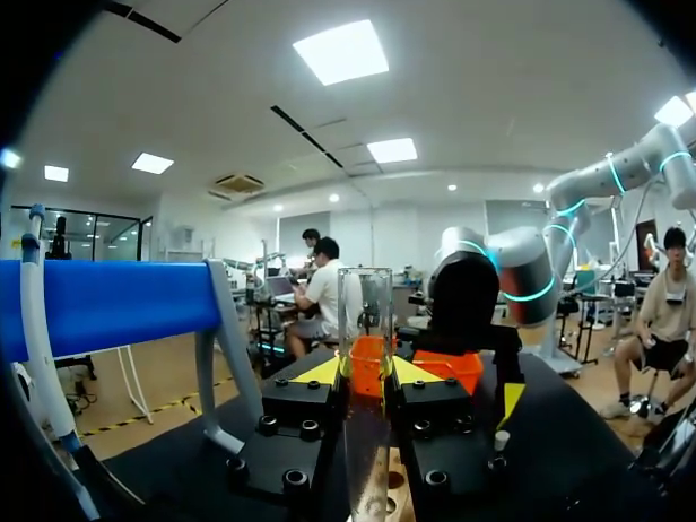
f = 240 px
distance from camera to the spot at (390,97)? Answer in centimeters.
190.0cm.

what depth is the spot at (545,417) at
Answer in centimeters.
23.2cm from the camera.

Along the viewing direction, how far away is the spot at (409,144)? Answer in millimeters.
2736mm.

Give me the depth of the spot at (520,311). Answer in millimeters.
The spot at (520,311) sits about 322mm away.

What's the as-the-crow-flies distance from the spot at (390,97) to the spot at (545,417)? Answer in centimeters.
They're about 248.7cm apart.

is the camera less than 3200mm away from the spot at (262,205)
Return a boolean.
false

